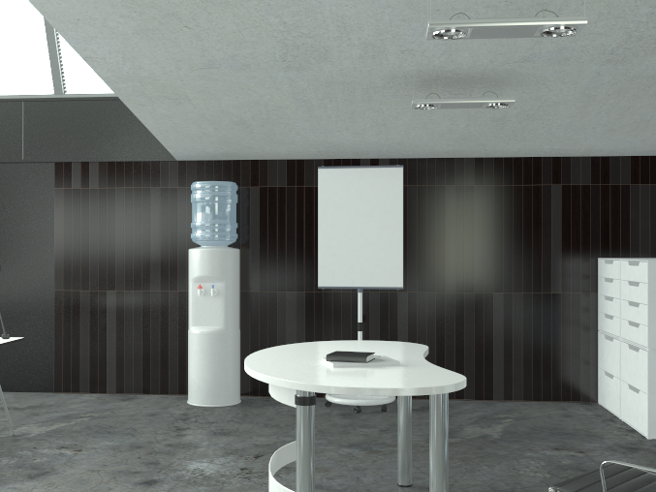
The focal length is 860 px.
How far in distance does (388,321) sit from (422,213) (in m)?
0.93

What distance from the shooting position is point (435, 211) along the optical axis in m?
7.07

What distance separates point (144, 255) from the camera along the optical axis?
7.21 meters

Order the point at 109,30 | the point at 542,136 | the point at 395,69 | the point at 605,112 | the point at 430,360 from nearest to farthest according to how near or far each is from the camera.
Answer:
1. the point at 109,30
2. the point at 395,69
3. the point at 605,112
4. the point at 542,136
5. the point at 430,360

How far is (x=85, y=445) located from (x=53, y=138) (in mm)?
3006

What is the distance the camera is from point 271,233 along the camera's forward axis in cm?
714

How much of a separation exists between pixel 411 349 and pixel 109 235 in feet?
12.2

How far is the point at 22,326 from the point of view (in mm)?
7300

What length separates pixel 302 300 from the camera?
7130 millimetres

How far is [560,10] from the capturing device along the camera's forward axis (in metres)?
4.28

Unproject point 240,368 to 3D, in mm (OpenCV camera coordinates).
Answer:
(-731, 1027, 7175)

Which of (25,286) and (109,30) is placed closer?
(109,30)

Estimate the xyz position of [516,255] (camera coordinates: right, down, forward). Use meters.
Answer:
(1.53, 0.07, 7.02)

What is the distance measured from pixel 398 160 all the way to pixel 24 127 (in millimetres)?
3207

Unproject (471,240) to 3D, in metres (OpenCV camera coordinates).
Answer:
(1.17, -0.04, 7.05)

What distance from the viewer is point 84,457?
508 centimetres

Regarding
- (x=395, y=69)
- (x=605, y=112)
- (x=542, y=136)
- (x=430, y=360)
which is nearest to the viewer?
(x=395, y=69)

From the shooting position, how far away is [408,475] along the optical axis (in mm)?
4519

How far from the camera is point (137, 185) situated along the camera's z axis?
7221 mm

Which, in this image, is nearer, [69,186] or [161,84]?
[161,84]

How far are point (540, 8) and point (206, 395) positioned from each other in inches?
155

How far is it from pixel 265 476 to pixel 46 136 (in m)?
3.97

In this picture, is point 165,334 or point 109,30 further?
point 165,334
